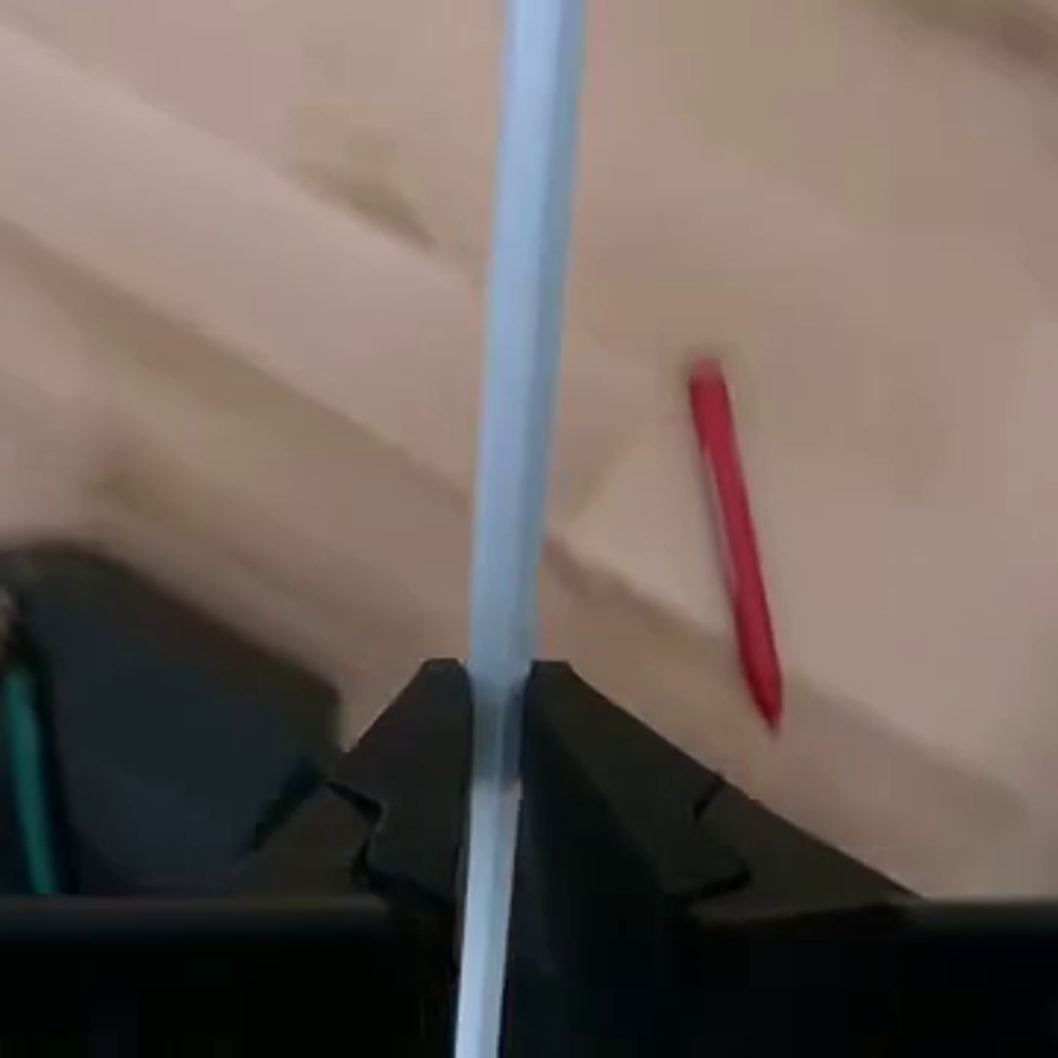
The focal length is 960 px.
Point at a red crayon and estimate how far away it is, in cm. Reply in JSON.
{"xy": [709, 407], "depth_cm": 21.0}
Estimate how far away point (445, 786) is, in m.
0.07
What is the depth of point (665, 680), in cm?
23.3
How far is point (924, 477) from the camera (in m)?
0.21
